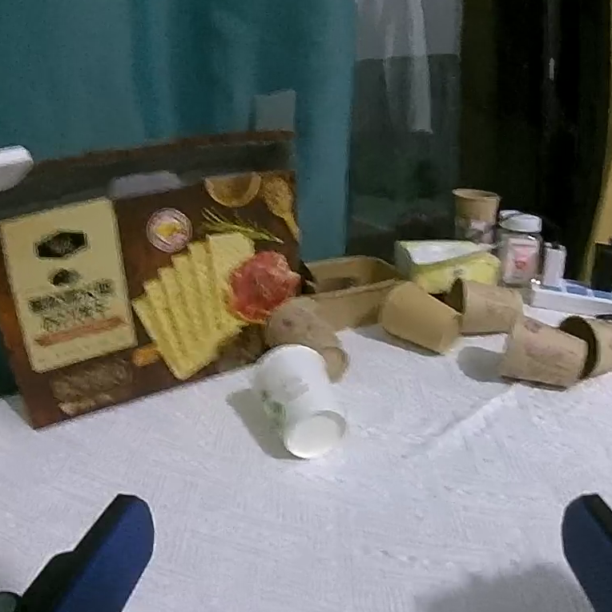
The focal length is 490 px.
Please estimate the real-world length of the white paper cup located at (291, 383), taking its longest visible dimension. No need to be exact. Write numbers in words.

four inches

Does the white paper cup located at (291, 383) measure wider than 6 inches across? Reply YES or NO.

NO

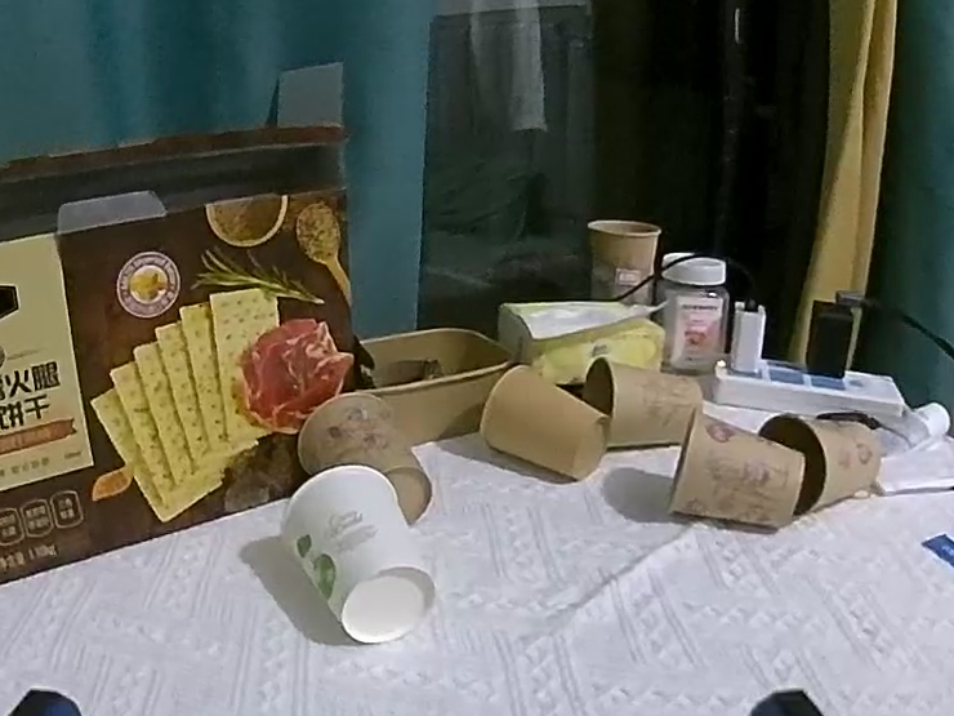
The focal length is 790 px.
Please estimate the real-world length of the printed cup located at (533, 418), taking its longest visible dimension. No need to be exact. Write numbers in words.

four inches

Does the printed cup located at (533, 418) measure wider than 1 inch across? Reply YES or NO.

YES

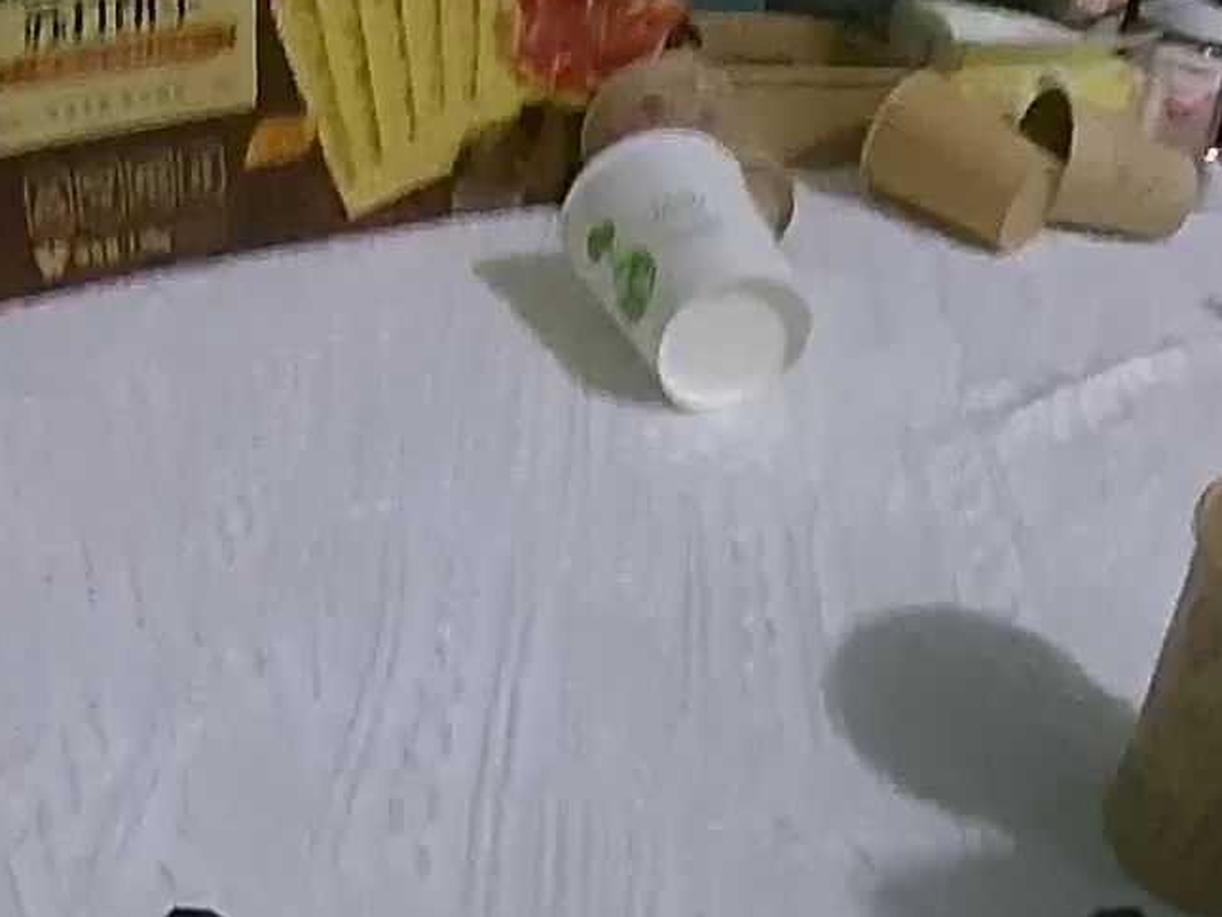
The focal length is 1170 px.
Does the white cup located at (666, 240) measure wider than 1 inch across? Reply YES or NO.

YES

